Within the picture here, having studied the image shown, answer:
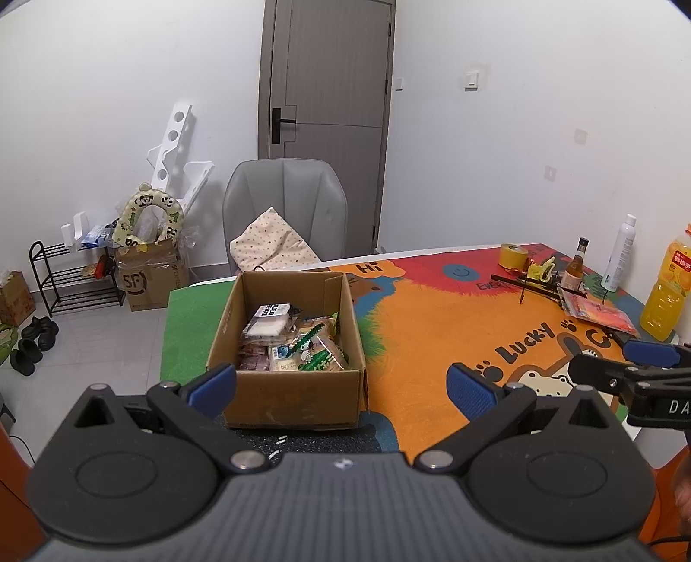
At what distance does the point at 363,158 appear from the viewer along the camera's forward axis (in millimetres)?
2111

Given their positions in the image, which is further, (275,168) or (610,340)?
(275,168)

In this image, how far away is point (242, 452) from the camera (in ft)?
0.201

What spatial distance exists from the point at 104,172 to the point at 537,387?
2247 mm

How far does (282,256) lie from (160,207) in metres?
0.846

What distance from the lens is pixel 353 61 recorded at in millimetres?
1737

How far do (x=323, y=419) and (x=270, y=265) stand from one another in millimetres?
876

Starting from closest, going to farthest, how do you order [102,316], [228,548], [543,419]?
1. [228,548]
2. [543,419]
3. [102,316]

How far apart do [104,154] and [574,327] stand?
2.322 m

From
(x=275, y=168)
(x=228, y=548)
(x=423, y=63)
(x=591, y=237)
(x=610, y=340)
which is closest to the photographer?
(x=228, y=548)

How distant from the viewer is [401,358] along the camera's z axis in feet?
1.546

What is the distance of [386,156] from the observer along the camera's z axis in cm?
212.2

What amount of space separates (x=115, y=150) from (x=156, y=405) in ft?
6.913

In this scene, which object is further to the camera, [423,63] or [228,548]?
[423,63]

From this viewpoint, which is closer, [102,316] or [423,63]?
[423,63]

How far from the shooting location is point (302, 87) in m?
1.728

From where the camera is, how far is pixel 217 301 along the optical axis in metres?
0.577

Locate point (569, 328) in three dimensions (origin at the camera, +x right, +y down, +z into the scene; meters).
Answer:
(0.473, 0.080, 0.549)

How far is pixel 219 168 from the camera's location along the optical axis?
1.805 m

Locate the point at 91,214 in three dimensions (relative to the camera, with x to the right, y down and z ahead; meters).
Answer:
(-1.613, -0.482, 1.563)

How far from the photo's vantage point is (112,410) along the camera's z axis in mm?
69

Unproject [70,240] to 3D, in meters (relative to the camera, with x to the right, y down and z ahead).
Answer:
(-1.582, -0.286, 1.360)

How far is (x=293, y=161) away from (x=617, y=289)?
4.174 feet
